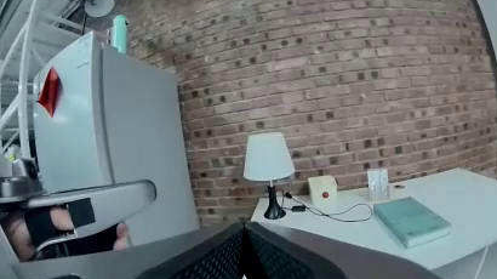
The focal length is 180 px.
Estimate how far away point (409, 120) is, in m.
0.770
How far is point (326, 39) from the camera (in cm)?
82.9
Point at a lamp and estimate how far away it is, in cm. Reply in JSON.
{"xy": [267, 163], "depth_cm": 65.0}
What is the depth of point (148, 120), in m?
0.687
